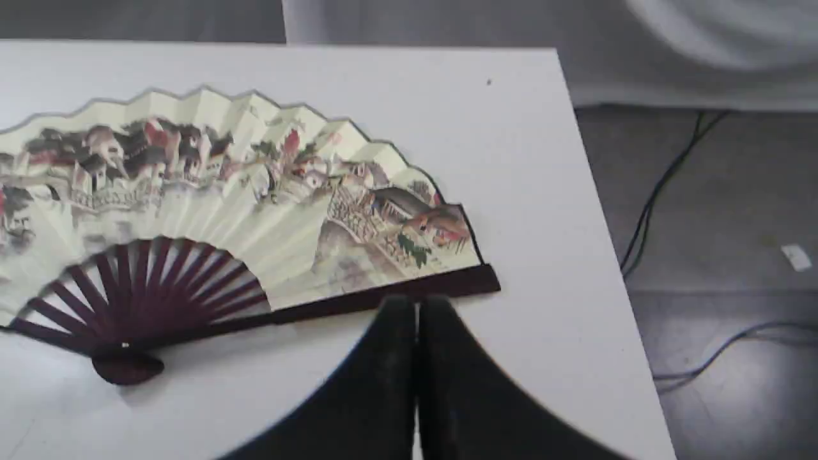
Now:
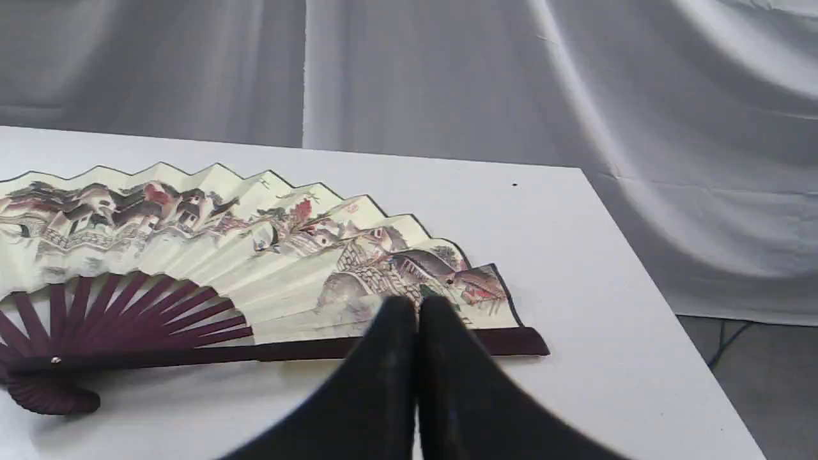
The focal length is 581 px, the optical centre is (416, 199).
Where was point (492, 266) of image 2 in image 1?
[459, 207]
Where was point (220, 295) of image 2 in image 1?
[234, 258]
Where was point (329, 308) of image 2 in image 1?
[324, 266]
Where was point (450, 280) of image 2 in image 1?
[423, 226]
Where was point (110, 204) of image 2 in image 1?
[118, 151]
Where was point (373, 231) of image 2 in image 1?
[356, 169]
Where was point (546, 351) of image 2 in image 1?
[498, 288]
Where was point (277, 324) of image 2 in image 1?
[285, 287]
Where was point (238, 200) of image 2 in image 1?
[231, 138]
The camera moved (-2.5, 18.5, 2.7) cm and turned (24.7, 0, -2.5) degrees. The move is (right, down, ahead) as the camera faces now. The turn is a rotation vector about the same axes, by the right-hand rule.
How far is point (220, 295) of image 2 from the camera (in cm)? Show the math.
In image 1: (234, 258)
Lens distortion: small
Without the rotation = (234, 258) rotated by (-24.7, 0, 2.5) degrees = (198, 531)
Disparity in y = 531 - 295 = 236 px
Pixels from centre = 531 - 199 = 332 px
Depth = (focal length * move down - pixels from centre * move ahead) / disparity = (581 * 18.5 - 332 * 2.7) / 236 = (10748.5 - 896.4) / 236 = 9852.1 / 236 = 41.7 cm
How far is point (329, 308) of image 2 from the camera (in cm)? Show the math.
In image 1: (324, 266)
Lens distortion: small
Without the rotation = (324, 266) rotated by (-24.7, 0, 2.5) degrees = (300, 547)
Disparity in y = 547 - 308 = 239 px
Pixels from centre = 547 - 199 = 348 px
Depth = (focal length * move down - pixels from centre * move ahead) / disparity = (581 * 18.5 - 348 * 2.7) / 239 = (10748.5 - 939.6) / 239 = 9808.9 / 239 = 41.0 cm
